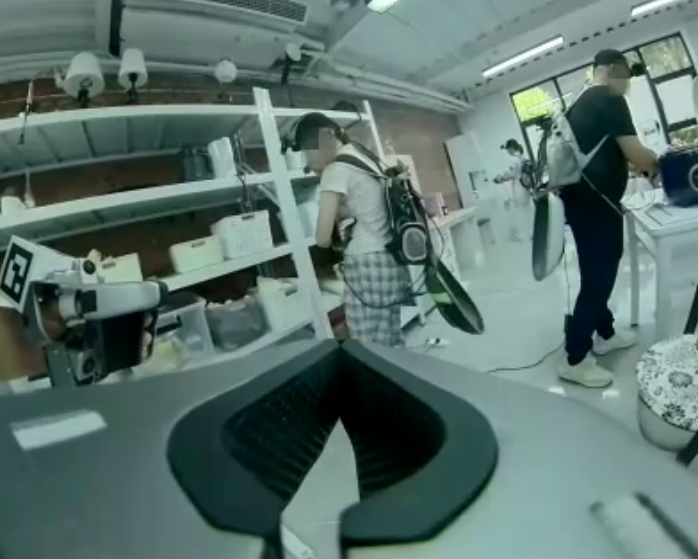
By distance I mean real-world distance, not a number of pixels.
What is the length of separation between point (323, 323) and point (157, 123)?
1476 mm

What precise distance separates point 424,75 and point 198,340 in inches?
163.25

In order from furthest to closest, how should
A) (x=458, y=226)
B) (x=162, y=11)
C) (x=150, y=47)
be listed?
1. (x=458, y=226)
2. (x=150, y=47)
3. (x=162, y=11)

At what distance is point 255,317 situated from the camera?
138.8 centimetres

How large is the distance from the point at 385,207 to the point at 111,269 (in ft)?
3.982

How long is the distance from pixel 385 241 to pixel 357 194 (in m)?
0.222

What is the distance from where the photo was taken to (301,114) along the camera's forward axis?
1541 mm

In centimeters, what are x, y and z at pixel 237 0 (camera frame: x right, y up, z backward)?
(-72.5, 170.1, -104.2)

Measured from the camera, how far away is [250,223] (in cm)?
135.1

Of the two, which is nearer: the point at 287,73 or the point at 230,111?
the point at 230,111

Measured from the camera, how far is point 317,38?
1938 millimetres

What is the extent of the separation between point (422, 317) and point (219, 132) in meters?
2.139

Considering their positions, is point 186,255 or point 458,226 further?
point 458,226

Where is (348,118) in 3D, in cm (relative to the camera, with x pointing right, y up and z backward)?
(-0.5, 122.4, -181.0)

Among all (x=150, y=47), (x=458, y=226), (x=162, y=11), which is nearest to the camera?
(x=162, y=11)

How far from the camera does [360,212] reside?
1.045 metres

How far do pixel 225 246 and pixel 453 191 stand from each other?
3.968 metres

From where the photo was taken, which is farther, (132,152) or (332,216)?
(132,152)

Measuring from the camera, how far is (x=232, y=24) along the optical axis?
3.950ft

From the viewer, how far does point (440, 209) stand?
10.924 ft

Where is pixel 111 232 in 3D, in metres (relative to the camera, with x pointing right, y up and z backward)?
(-1.515, 0.220, -1.372)

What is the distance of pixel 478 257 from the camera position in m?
3.306

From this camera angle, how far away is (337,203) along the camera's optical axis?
3.364ft
